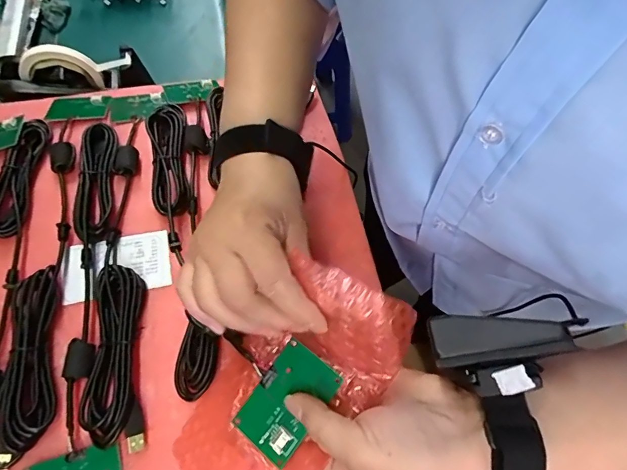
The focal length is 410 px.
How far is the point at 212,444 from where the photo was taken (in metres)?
0.28

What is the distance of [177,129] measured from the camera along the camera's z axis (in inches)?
18.28

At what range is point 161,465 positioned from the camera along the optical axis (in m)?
0.33

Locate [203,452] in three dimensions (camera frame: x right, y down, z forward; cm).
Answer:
(-7.5, 14.9, 27.6)

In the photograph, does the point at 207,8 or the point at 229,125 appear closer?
the point at 229,125

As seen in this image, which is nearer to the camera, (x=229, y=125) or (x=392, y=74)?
(x=392, y=74)

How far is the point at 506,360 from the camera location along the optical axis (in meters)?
0.22

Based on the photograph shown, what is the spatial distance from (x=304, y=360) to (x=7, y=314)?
0.919 ft

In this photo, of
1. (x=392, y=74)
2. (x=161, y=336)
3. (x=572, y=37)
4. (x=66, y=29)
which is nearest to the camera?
(x=572, y=37)

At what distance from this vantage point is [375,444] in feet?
0.71

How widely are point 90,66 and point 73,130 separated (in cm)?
13.9

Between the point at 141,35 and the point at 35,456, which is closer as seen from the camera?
the point at 35,456

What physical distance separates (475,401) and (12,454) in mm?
349

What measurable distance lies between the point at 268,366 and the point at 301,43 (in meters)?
0.25

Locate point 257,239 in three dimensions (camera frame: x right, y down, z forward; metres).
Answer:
(-0.032, 0.003, 0.234)

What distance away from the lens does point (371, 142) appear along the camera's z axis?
272 millimetres

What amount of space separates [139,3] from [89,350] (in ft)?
2.18

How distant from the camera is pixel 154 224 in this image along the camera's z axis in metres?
0.42

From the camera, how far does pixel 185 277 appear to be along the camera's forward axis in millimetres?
263

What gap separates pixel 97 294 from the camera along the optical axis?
373 millimetres

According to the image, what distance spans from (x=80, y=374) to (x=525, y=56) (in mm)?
388

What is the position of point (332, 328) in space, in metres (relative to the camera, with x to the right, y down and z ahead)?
(0.012, 0.059, 0.254)

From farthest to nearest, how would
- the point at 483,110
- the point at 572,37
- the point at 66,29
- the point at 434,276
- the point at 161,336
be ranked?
the point at 66,29
the point at 434,276
the point at 161,336
the point at 483,110
the point at 572,37
